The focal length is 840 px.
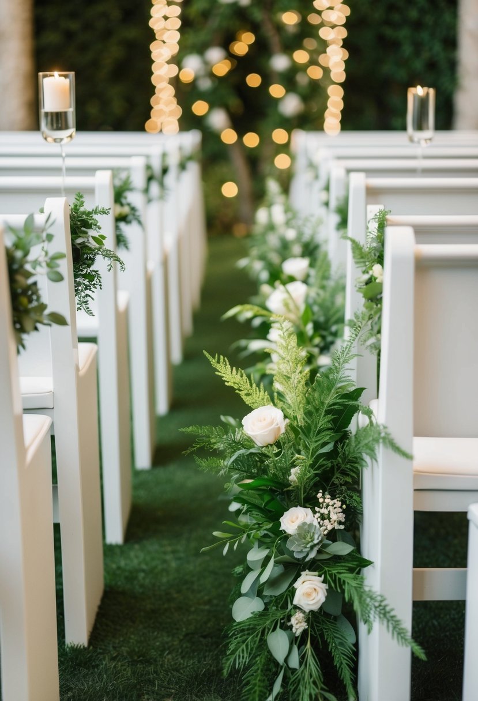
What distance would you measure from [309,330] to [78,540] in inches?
36.2

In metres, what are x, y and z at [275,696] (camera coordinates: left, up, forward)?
(-0.07, -0.62, 1.51)

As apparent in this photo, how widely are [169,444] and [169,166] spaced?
117 cm

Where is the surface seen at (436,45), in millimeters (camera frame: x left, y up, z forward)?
(-1823, 2822, 7777)

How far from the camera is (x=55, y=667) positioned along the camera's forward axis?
1604 mm

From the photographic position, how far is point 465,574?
4.91ft

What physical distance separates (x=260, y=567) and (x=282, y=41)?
262 inches

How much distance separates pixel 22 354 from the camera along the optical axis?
1768mm

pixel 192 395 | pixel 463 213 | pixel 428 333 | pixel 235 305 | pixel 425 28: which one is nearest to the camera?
pixel 428 333

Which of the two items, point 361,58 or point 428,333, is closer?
point 428,333

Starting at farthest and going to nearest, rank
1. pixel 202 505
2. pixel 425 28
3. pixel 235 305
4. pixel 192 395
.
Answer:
pixel 425 28 → pixel 235 305 → pixel 192 395 → pixel 202 505

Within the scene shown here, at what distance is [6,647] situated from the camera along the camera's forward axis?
1.39 meters

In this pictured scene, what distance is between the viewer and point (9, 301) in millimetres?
1293

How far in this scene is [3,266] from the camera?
1.25 meters

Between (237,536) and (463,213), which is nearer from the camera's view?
(237,536)

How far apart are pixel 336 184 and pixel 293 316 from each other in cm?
47

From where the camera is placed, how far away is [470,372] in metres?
1.44

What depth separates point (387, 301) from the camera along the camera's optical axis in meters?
1.37

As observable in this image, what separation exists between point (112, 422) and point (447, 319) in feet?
3.98

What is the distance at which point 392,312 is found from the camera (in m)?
1.36

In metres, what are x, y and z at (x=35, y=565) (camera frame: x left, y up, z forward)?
(0.36, -0.38, 1.47)

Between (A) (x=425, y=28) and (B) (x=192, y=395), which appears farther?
(A) (x=425, y=28)

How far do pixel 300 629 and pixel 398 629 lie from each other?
23cm
